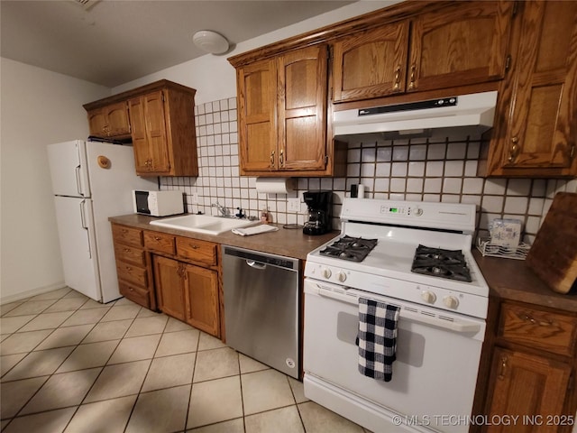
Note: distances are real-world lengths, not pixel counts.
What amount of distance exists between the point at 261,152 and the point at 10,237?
9.77ft

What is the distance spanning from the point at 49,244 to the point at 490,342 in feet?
13.6

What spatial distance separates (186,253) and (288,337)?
1.04 m

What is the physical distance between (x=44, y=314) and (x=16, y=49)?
2567 millimetres

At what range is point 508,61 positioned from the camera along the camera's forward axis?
1112 millimetres

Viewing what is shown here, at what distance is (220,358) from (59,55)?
128 inches

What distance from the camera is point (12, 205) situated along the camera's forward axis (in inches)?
102

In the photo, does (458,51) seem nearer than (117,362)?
Yes

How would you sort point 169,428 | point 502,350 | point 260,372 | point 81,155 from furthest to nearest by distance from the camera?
point 81,155
point 260,372
point 169,428
point 502,350

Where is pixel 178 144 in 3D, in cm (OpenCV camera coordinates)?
(-113, -73, 246)

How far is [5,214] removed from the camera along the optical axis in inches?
101

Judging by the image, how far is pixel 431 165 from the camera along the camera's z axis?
1556 millimetres

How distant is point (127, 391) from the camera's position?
153 centimetres

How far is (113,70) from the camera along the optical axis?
276 centimetres

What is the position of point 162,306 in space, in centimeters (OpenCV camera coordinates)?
(-120, 86, 230)

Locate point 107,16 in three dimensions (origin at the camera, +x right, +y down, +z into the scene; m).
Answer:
(-1.36, -1.51, 1.82)

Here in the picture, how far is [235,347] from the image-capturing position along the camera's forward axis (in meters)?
1.80

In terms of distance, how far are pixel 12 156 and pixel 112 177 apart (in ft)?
3.53

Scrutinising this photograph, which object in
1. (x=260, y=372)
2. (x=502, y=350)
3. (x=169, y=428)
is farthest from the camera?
(x=260, y=372)

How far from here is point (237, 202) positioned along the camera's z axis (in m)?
2.45

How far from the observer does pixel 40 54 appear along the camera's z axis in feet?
7.83

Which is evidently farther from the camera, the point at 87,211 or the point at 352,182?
the point at 87,211

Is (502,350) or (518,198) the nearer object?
(502,350)
